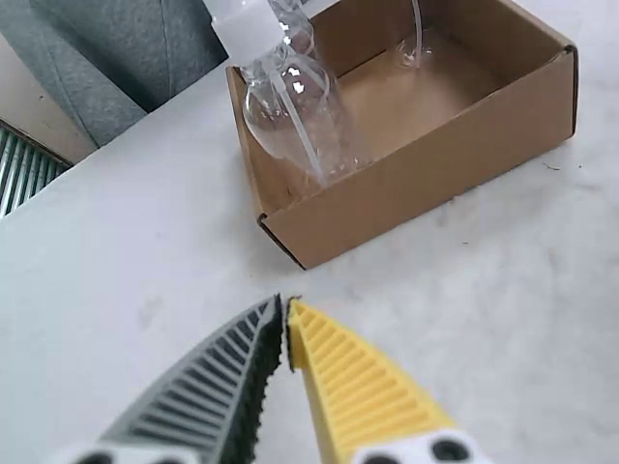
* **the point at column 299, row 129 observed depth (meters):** 0.202
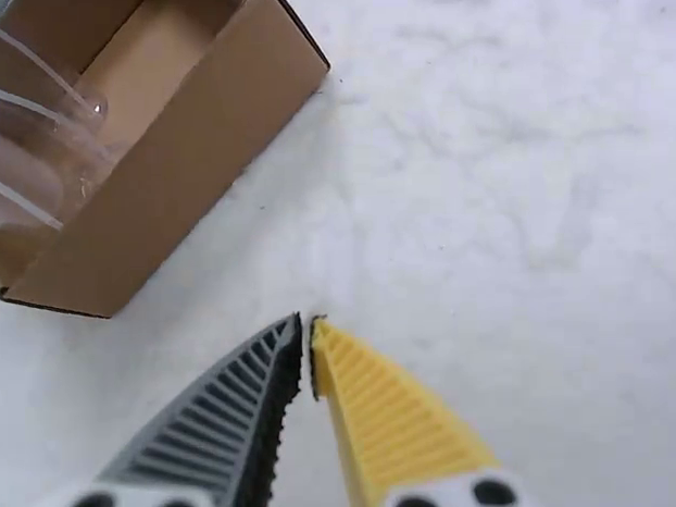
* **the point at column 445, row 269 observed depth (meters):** 0.170
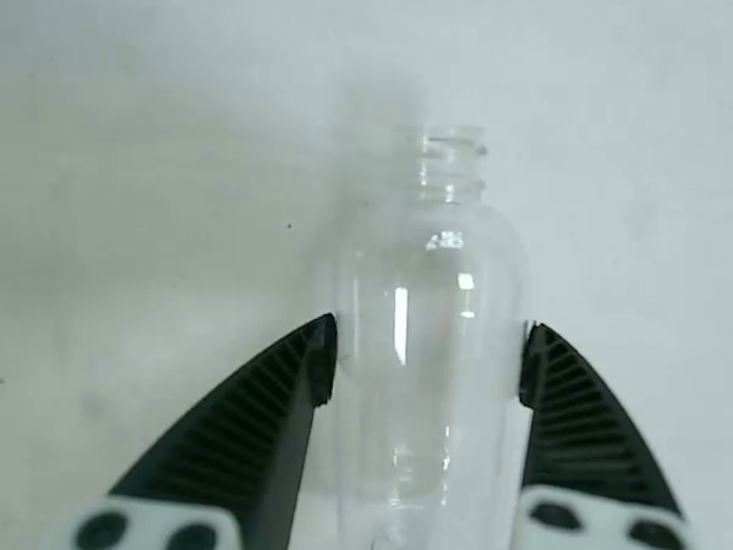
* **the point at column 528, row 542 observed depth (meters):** 0.071
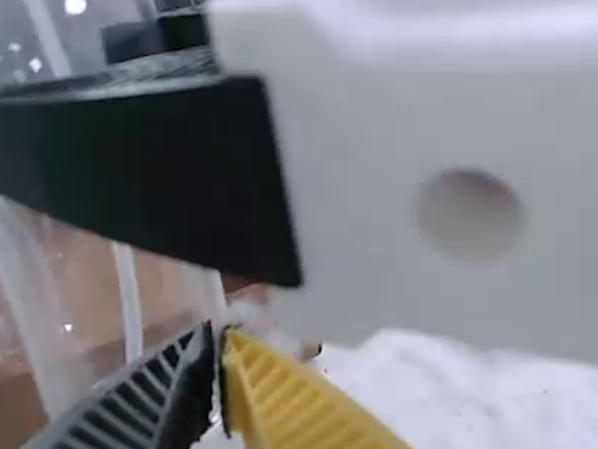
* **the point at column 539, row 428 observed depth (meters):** 0.235
